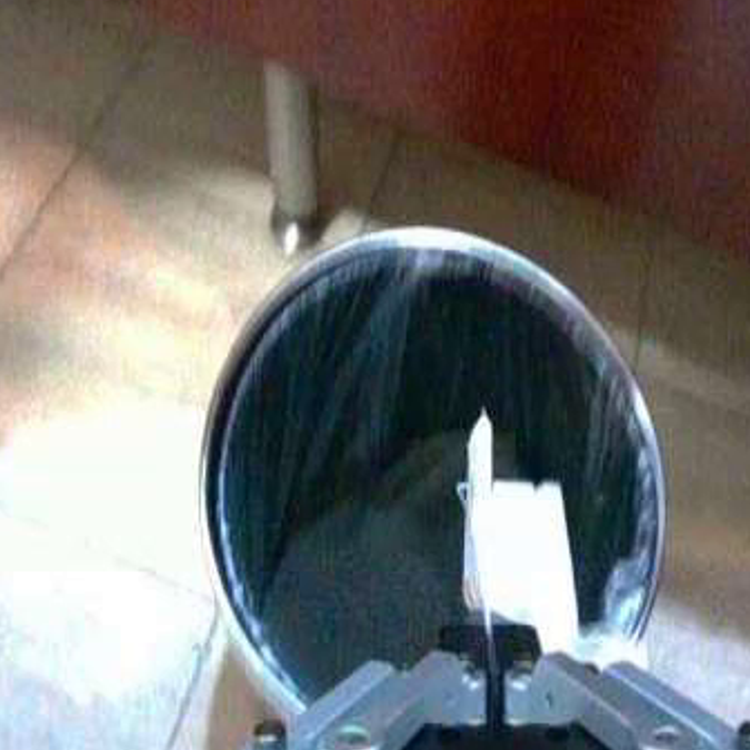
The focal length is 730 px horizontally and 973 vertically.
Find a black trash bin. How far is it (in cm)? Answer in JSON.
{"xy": [360, 380], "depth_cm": 46.8}
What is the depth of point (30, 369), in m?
0.655
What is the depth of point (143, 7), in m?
0.574
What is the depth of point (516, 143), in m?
0.552
